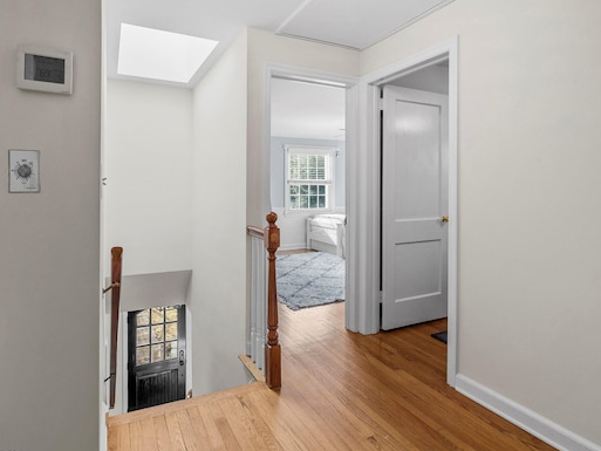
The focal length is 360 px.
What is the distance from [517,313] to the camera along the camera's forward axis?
1956mm

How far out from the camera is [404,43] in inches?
103

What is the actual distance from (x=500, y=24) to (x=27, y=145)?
2.26m

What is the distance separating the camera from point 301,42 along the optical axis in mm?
2761

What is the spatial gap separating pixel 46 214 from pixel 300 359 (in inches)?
77.3

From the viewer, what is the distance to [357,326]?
3092 millimetres

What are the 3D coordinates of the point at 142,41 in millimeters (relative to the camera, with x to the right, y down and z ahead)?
(-1452, -1682, 3236)

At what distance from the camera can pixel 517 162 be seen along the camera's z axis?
194 centimetres

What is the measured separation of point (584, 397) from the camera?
168 cm

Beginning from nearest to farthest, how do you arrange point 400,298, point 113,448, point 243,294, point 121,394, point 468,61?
point 113,448 → point 468,61 → point 243,294 → point 400,298 → point 121,394

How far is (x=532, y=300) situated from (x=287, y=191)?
5943 mm

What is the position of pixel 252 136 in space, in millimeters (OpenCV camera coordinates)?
(-354, -645, 2615)

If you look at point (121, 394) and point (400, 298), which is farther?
point (121, 394)

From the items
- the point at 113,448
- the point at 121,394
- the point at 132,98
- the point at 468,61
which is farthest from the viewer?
the point at 121,394

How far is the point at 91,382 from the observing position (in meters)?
1.16

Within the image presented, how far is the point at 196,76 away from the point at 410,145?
7.48 ft

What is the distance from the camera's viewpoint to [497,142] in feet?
6.66

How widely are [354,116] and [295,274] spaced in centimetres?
276

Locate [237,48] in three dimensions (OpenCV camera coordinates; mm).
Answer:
(-490, -1352, 2757)

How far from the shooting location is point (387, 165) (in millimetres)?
3030

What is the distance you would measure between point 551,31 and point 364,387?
2086 millimetres

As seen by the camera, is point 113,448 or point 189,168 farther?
point 189,168

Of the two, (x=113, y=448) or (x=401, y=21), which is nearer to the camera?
(x=113, y=448)
